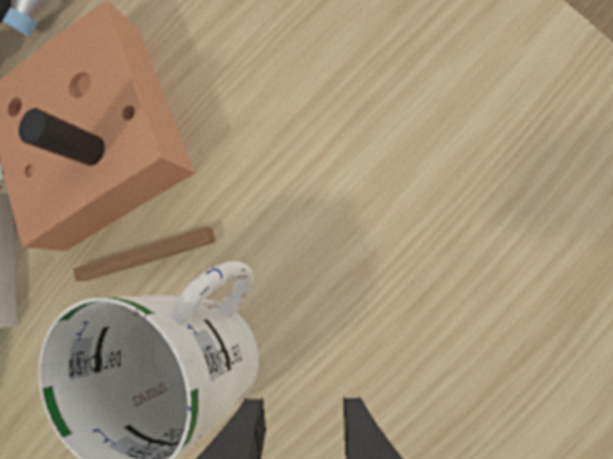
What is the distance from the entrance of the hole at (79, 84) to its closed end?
~0.7 cm
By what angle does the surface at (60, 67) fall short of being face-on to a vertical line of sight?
~0°
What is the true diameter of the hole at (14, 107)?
~1.6 cm
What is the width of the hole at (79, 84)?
~2.0 cm
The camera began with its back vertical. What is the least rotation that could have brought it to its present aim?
~77°
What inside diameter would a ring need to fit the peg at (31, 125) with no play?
~2.1 cm
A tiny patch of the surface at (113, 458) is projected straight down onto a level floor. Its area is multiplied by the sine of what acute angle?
~0°
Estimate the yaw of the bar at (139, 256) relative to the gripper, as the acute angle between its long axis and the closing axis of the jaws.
~14°
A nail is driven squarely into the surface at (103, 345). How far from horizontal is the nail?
~2°
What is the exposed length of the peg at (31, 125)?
~6.2 cm
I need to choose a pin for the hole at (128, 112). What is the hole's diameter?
~1.0 cm
